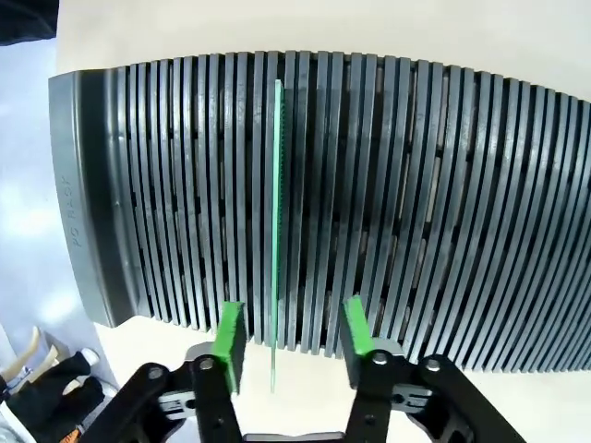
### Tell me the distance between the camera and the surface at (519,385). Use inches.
The camera sees the surface at (519,385) at a depth of 7.8 inches.

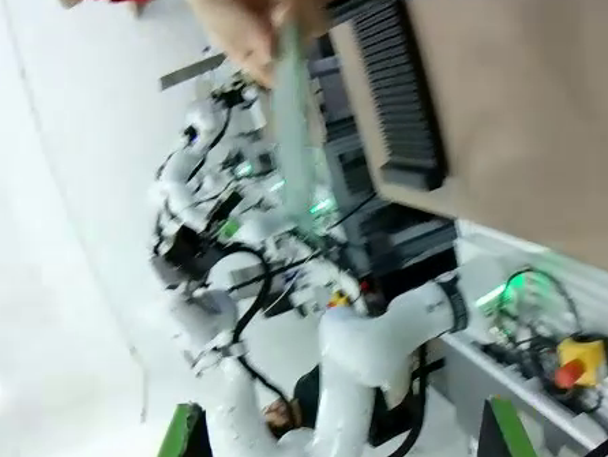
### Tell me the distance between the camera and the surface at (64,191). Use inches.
The camera sees the surface at (64,191) at a depth of 178.8 inches.

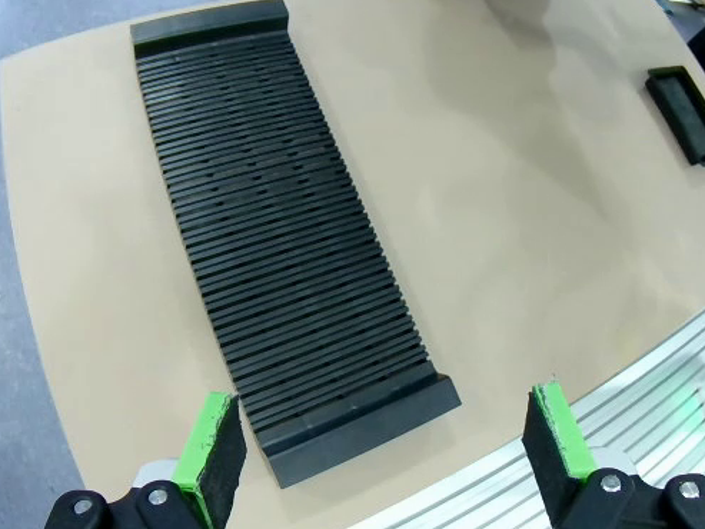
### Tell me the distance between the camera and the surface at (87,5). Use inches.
The camera sees the surface at (87,5) at a depth of 59.6 inches.

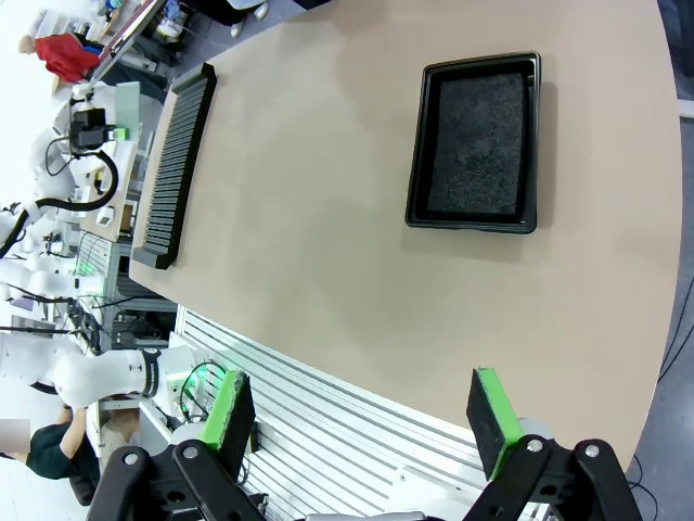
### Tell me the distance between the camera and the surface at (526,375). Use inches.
The camera sees the surface at (526,375) at a depth of 13.0 inches.

